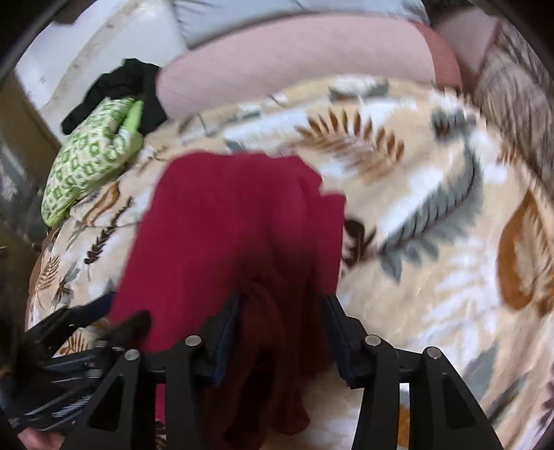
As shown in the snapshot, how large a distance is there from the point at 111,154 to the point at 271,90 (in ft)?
1.25

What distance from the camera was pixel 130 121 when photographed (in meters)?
0.39

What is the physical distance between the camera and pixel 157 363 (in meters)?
0.06

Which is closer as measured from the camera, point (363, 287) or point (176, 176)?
point (363, 287)

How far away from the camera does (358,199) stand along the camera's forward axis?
0.645ft

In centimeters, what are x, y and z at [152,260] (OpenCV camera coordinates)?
(-10.7, 1.2, 16.0)

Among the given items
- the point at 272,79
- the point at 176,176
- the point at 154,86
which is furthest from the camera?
the point at 154,86

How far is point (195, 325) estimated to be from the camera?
124mm

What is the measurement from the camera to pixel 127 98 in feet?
1.26

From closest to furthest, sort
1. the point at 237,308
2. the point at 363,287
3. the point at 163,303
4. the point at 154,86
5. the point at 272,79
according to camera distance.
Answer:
the point at 237,308, the point at 163,303, the point at 363,287, the point at 272,79, the point at 154,86

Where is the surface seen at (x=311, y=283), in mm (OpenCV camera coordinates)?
(21, 24, 134)

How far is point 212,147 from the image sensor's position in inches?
11.80

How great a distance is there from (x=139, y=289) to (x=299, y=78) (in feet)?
1.38

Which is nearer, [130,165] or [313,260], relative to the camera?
[313,260]

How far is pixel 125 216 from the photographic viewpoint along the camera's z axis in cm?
30.5

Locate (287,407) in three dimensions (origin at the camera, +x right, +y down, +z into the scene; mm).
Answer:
(6, 102, 107)

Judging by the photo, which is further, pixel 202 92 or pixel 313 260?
pixel 202 92

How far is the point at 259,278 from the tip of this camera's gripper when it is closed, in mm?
21

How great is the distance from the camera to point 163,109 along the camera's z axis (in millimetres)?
380

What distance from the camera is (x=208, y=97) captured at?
0.36 meters

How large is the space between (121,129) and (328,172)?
1.722 feet

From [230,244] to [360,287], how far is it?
0.10 metres

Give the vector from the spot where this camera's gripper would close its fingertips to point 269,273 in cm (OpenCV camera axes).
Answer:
(-0.6, -1.9, 0.5)

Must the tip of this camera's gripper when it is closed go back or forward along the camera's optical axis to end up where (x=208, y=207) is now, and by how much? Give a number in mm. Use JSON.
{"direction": "forward", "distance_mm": 42}

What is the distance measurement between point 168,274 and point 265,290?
0.08m

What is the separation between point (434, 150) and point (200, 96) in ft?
1.48

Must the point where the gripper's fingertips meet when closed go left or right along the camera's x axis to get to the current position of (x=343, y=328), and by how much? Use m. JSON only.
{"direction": "right", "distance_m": 0.027}
